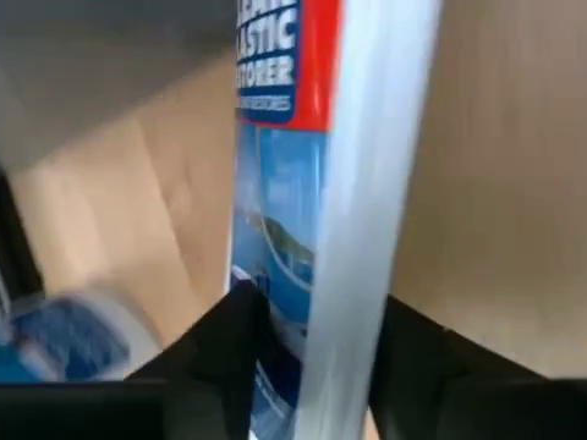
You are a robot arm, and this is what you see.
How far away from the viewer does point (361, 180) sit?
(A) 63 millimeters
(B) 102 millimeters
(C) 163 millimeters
A
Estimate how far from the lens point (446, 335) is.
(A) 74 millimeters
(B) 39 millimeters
A
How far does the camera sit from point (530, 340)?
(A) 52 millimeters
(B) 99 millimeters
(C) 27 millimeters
B
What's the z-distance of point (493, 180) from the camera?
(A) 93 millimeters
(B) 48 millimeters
A
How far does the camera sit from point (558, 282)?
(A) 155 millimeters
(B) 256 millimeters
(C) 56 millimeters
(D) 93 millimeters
D
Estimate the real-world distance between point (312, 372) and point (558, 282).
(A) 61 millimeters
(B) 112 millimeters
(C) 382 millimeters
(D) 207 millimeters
A
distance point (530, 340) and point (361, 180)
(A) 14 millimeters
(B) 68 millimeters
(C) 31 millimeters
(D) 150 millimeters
B
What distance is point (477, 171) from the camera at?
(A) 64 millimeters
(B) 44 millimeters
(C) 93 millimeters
C
